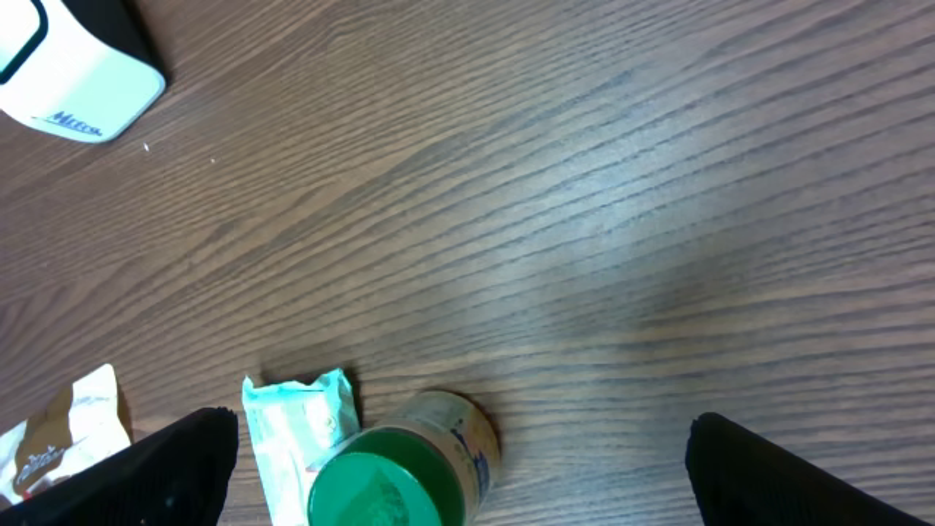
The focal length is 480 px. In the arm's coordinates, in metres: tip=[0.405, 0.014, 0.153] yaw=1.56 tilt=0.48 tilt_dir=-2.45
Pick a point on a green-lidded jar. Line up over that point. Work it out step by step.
Green-lidded jar: at (411, 477)
Spot straight below the gripper: (563, 310)
Offset right in the picture ≈ -0.047 m
Offset up in the picture ≈ -0.057 m
Picture right, in the arm's axes = (cos(yaw), sin(yaw)) = (cos(1.56), sin(1.56)) = (0.011, 1.000)
Picture up, in the arm's axes = (-sin(yaw), cos(yaw)) = (-1.000, 0.011)
Move = offset right · picture right + offset up · picture up = -0.047 · (0.011, 1.000) + (-0.057) · (-1.000, 0.011) = (0.056, -0.048) m
Goal = tip + move = (0.405, 0.014) + (0.056, -0.048) = (0.461, -0.034) m
Length of the move = √(0.056² + (-0.048)²) = 0.074 m
Already lined up (within 0.02 m)? 0.074 ≥ 0.02, so no
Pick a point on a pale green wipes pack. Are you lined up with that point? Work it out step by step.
Pale green wipes pack: at (300, 415)
Spot straight below the gripper: (563, 310)
Offset right in the picture ≈ -0.144 m
Offset up in the picture ≈ -0.067 m
Picture right, in the arm's axes = (cos(yaw), sin(yaw)) = (cos(1.56), sin(1.56)) = (0.011, 1.000)
Picture up, in the arm's axes = (-sin(yaw), cos(yaw)) = (-1.000, 0.011)
Move = offset right · picture right + offset up · picture up = -0.144 · (0.011, 1.000) + (-0.067) · (-1.000, 0.011) = (0.065, -0.145) m
Goal = tip + move = (0.405, 0.014) + (0.065, -0.145) = (0.470, -0.131) m
Length of the move = √(0.065² + (-0.145)²) = 0.159 m
Lined up (within 0.02 m)? 0.159 ≥ 0.02, so no
